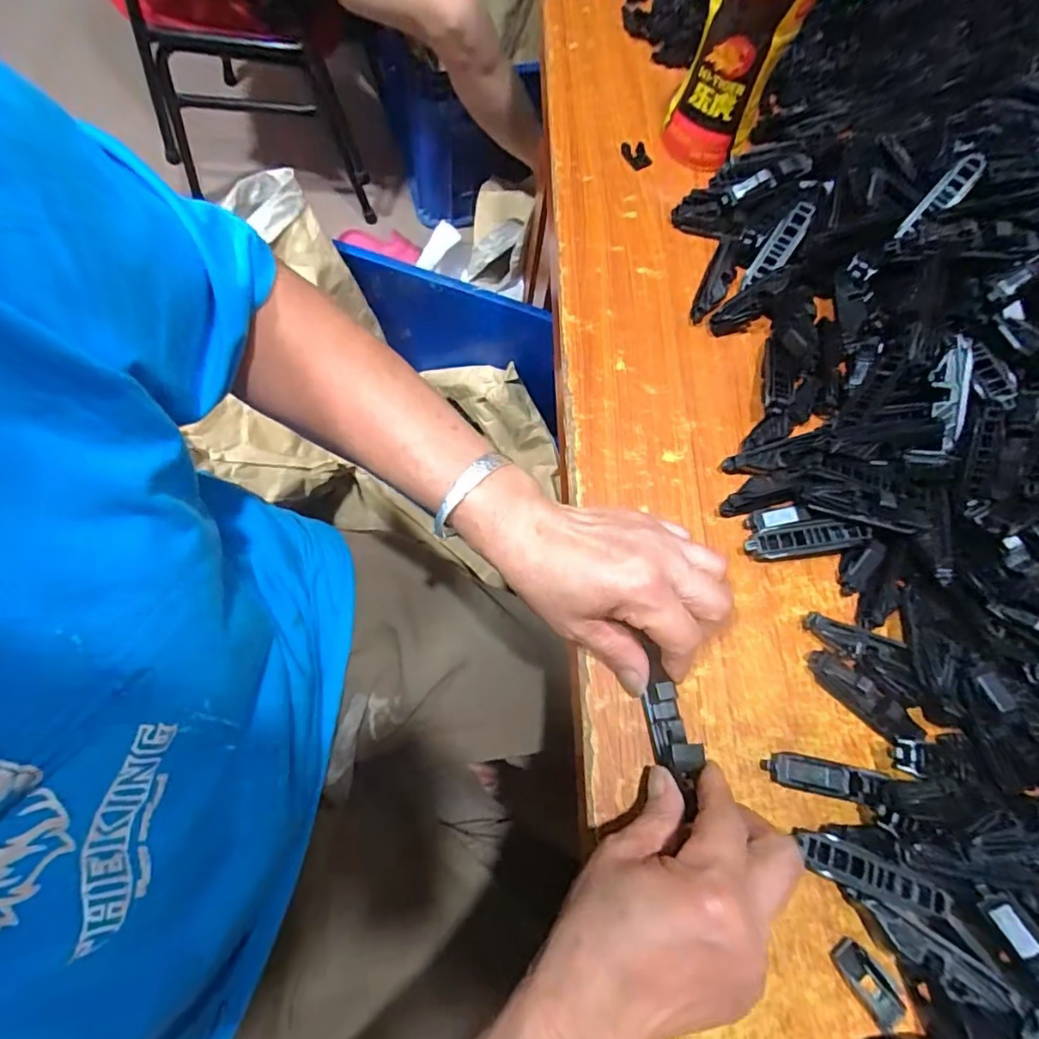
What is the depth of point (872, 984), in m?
0.29
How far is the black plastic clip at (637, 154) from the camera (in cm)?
46.7
